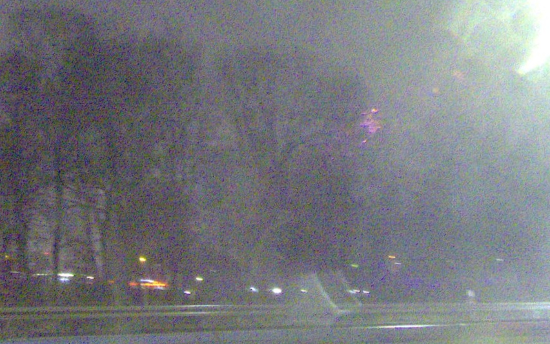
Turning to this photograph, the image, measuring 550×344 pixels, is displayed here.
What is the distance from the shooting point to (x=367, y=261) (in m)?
53.3

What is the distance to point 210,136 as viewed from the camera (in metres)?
23.2

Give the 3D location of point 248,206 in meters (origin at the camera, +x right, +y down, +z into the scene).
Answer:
(-0.97, 1.16, 22.59)

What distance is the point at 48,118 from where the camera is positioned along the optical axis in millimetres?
22569

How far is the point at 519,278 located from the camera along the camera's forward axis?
115ft

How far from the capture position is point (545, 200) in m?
65.2

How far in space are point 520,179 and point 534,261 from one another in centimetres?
1614

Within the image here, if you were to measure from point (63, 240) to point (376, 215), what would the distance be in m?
42.1

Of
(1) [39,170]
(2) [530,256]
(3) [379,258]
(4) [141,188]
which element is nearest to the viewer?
(1) [39,170]

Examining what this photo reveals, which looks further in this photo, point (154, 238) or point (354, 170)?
point (354, 170)

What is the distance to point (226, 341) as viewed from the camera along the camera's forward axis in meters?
6.91

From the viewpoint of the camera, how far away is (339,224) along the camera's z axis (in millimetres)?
46357

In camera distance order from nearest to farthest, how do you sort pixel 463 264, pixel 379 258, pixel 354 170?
1. pixel 463 264
2. pixel 354 170
3. pixel 379 258

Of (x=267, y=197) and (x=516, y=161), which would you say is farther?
(x=516, y=161)

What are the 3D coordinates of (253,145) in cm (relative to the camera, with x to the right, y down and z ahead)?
(-82, -89, 2306)

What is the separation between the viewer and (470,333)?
944 cm

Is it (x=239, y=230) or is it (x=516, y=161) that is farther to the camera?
(x=516, y=161)

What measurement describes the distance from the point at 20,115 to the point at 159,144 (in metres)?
4.99

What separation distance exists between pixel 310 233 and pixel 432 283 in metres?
29.6

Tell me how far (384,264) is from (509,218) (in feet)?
47.3

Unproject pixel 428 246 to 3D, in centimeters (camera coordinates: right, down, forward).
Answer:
(1340, 647, 5886)

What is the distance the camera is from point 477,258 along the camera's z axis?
31.3 m

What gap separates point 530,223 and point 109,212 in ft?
143
